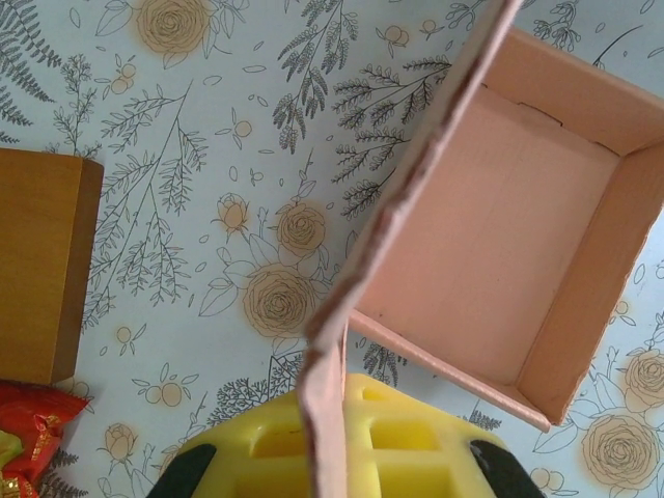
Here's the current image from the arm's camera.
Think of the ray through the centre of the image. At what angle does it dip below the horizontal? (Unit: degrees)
86
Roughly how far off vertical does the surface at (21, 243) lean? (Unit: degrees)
90
